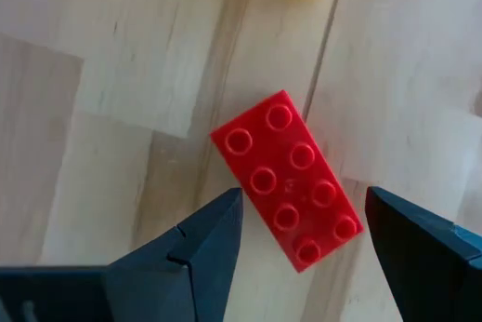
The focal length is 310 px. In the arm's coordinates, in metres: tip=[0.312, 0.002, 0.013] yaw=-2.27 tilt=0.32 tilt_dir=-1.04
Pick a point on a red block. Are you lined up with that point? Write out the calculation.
Red block: pixel (290, 181)
Where the gripper would land: (311, 203)
Offset right in the image ≈ -0.008 m
Offset up in the image ≈ 0.009 m
Image right, in the arm's axes = (cos(yaw), sin(yaw)) = (cos(-2.27), sin(-2.27)) = (-0.644, -0.765)
Image up, in the arm's axes = (-sin(yaw), cos(yaw)) = (0.765, -0.644)
Move = offset right × image right + offset up × image up = -0.008 × (-0.644, -0.765) + 0.009 × (0.765, -0.644) = (0.012, 0.000) m
New position = tip + move = (0.312, 0.002) + (0.012, 0.000) = (0.324, 0.002) m
Distance to move = √(0.012² + 0.000²) = 0.012 m
Lined up (within 0.02 m)? 0.012 < 0.02, so yes
